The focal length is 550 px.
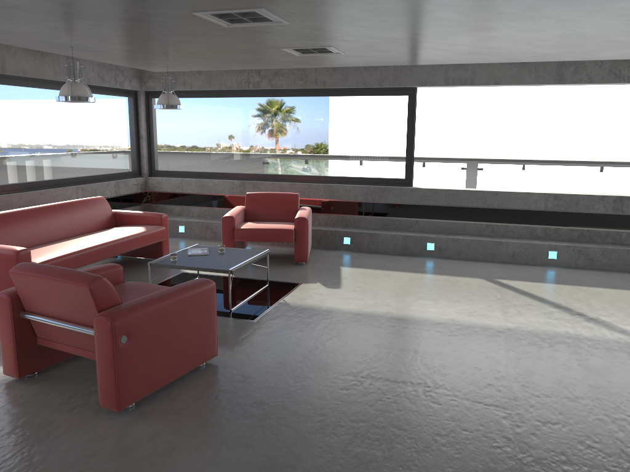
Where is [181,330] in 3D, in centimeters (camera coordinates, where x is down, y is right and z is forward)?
(67, -95, 387)

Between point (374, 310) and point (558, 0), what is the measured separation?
323 cm

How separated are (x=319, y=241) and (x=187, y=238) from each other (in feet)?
7.64

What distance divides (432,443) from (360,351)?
1.40m

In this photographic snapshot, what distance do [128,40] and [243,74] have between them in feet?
12.1

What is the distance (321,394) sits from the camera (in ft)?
12.4

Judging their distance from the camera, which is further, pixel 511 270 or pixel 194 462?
pixel 511 270

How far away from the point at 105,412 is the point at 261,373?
1116 mm

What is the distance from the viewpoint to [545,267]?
7.43 m

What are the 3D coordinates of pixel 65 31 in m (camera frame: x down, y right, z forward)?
(-1.81, -2.21, 4.82)

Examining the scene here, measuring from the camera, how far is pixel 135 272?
697 cm

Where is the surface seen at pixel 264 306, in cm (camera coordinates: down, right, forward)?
(74, -53, 566)

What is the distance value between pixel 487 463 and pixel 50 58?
7.35 m

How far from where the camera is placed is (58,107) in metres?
7.85

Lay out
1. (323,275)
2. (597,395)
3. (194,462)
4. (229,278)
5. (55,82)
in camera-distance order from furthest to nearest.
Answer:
(55,82)
(323,275)
(229,278)
(597,395)
(194,462)

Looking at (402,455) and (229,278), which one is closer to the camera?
(402,455)

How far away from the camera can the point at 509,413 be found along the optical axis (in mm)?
3545

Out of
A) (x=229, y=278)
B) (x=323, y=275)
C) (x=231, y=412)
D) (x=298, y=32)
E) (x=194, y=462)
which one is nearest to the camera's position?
(x=194, y=462)

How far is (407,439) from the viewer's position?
128 inches

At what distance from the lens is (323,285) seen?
21.2ft

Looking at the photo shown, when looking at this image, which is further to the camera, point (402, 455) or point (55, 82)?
point (55, 82)

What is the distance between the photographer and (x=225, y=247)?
6486mm

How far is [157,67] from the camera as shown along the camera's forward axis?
749 cm
